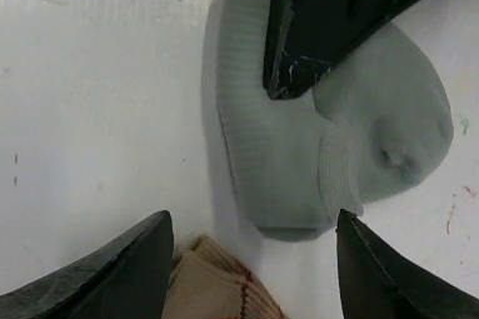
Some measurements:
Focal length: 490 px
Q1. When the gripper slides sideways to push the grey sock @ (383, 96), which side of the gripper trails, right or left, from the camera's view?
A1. left

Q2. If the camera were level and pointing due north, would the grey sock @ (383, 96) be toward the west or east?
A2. east

